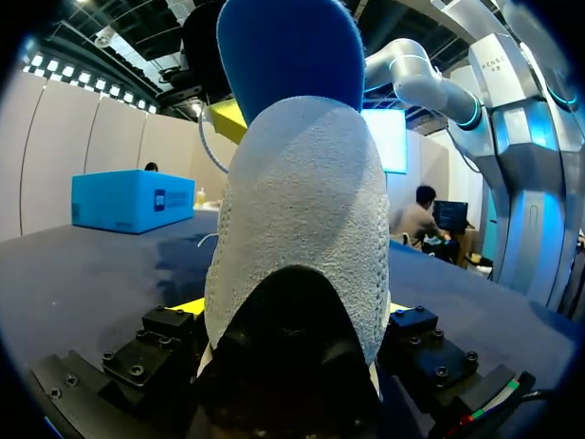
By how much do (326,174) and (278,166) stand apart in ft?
0.063

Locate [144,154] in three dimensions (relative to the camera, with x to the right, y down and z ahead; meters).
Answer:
(-1.832, -0.819, 1.895)

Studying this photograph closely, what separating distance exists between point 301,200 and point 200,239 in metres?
0.361

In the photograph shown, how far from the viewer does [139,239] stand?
0.311 meters

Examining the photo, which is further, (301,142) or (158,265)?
(158,265)

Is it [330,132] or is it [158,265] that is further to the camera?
[158,265]

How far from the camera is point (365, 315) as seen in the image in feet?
0.214

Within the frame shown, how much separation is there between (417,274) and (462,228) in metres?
2.267

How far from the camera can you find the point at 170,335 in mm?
64

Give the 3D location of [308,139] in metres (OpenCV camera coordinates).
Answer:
(0.007, -0.034, 0.080)

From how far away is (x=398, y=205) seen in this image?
2.043m

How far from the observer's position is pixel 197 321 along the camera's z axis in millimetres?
81

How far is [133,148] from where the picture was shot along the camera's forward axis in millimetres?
1706

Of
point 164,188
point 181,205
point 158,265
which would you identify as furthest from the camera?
point 181,205

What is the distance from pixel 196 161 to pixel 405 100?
2.716 metres

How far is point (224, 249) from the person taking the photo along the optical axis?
7.6cm

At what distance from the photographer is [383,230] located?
0.075m

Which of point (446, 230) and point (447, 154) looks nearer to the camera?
point (446, 230)

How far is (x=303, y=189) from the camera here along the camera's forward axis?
0.244 feet

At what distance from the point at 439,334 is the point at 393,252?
35.6 centimetres

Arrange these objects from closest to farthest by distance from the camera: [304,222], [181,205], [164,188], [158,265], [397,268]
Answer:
[304,222]
[158,265]
[397,268]
[164,188]
[181,205]

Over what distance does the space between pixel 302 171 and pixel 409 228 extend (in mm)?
1984

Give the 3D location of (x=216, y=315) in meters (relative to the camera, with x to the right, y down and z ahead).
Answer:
(-0.031, 0.039, 0.071)
